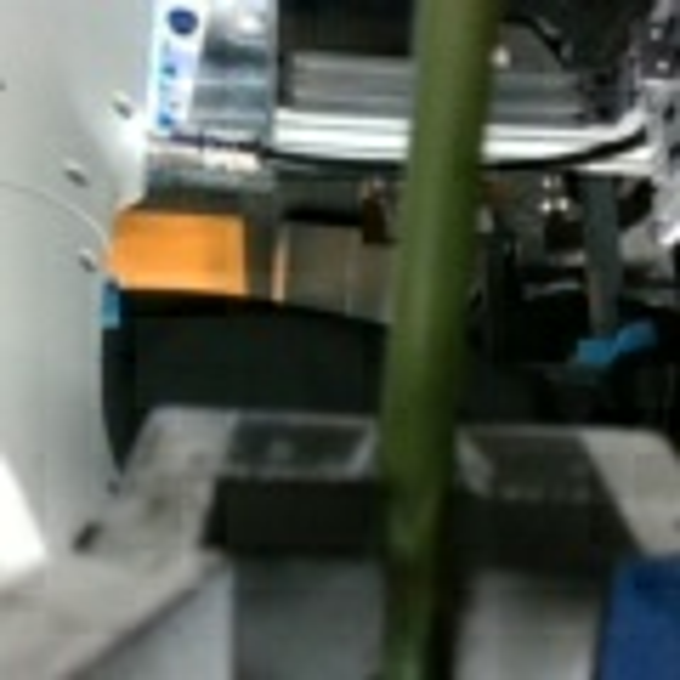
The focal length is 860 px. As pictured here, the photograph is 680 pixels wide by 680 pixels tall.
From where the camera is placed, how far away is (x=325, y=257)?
222.9 centimetres

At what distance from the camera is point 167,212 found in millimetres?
2252

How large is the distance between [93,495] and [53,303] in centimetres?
7.9

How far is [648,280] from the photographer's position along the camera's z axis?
85.38 inches

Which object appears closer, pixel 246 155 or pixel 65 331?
pixel 65 331

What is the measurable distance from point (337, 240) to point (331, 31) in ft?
5.235

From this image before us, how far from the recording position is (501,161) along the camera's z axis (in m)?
0.549

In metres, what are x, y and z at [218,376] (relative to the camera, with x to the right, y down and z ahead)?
(-0.190, 0.013, 1.089)

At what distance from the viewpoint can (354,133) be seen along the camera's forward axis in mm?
603

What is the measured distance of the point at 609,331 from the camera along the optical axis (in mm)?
1220

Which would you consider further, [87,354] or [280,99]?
[280,99]

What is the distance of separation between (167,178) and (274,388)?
1.668 feet

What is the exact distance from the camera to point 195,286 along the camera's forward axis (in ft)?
7.445

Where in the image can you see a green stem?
(433,325)

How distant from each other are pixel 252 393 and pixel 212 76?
0.630m

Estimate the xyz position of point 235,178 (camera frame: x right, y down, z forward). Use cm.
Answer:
(-9.4, -13.3, 60.9)

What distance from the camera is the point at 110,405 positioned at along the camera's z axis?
3.537 ft

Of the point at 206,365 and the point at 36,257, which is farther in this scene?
the point at 206,365
